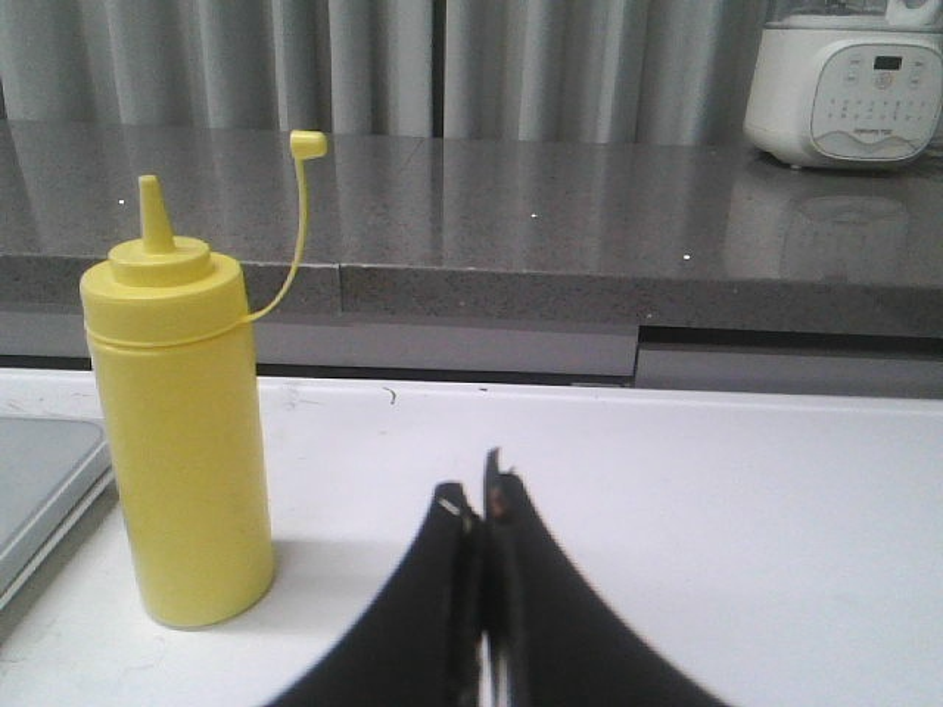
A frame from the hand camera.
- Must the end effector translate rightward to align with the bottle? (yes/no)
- no
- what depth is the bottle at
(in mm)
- 276 millimetres from the camera.
